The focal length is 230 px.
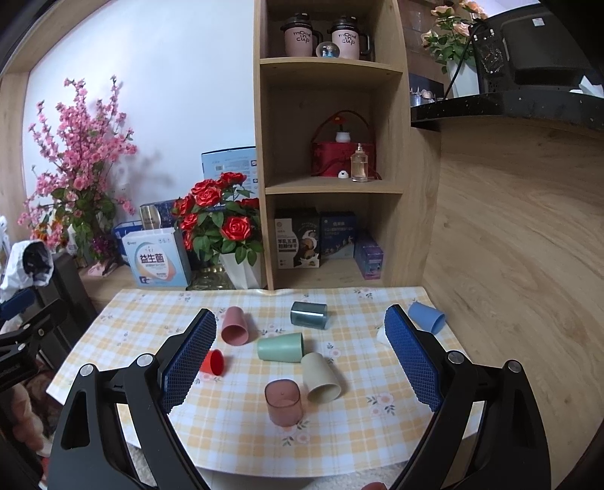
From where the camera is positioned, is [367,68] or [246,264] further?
[246,264]

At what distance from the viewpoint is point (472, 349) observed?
451 mm

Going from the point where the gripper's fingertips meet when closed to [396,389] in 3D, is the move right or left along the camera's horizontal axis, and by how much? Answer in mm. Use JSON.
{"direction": "right", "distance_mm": 218}

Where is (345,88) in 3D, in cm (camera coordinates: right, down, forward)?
(18.7, -64.7, 75.4)

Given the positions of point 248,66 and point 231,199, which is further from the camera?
point 248,66

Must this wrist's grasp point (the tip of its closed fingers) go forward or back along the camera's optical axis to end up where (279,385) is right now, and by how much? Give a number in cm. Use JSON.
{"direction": "forward", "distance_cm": 23.6}

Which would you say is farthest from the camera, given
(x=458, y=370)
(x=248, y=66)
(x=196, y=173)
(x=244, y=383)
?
(x=196, y=173)

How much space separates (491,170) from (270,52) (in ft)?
2.55

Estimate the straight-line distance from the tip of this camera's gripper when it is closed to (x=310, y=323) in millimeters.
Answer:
523

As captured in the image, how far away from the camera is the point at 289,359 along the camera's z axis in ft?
1.64

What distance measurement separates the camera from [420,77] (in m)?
0.69

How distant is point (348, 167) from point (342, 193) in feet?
0.70

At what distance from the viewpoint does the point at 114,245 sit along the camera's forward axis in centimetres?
99.1

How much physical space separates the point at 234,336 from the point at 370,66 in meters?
0.85

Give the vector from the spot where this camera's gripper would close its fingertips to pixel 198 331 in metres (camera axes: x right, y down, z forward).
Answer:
(-0.045, -0.001, -0.037)

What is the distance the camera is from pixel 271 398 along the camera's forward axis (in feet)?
1.13

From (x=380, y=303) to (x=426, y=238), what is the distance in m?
0.27

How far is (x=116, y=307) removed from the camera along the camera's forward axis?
0.68 meters

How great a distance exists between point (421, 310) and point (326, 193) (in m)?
0.63

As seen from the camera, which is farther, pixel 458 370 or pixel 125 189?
pixel 125 189

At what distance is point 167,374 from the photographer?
0.217 feet

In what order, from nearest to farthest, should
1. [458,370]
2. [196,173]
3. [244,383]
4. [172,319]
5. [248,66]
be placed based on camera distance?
[458,370], [244,383], [172,319], [248,66], [196,173]

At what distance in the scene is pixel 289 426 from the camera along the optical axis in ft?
1.19

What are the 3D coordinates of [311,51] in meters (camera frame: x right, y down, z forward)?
(0.047, -0.719, 0.609)

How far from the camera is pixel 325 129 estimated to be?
84.2cm

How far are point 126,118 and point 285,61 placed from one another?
92.4cm

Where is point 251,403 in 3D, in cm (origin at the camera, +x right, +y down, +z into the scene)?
(-9.8, 32.4, 41.3)
